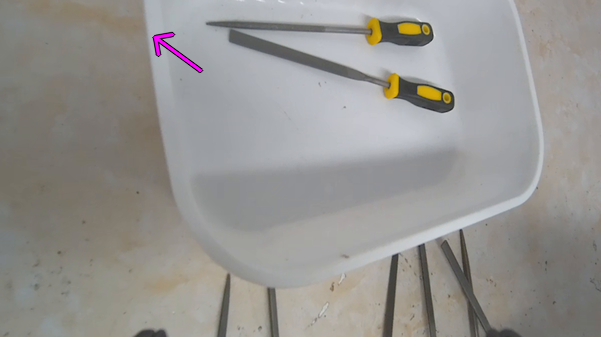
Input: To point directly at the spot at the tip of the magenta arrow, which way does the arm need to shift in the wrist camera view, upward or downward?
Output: Up
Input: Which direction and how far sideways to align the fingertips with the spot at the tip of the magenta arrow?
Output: Left by 2 inches
